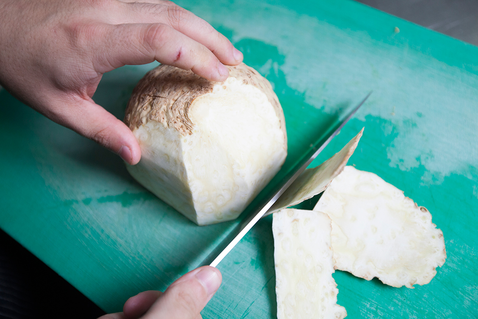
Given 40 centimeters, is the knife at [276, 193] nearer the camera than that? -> yes
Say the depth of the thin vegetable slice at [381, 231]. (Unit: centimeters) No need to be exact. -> 25 centimeters
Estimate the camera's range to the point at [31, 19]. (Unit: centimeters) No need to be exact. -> 22 centimeters
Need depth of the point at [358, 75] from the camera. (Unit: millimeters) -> 314 millimeters
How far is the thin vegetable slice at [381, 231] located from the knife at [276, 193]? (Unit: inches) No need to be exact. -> 3 inches
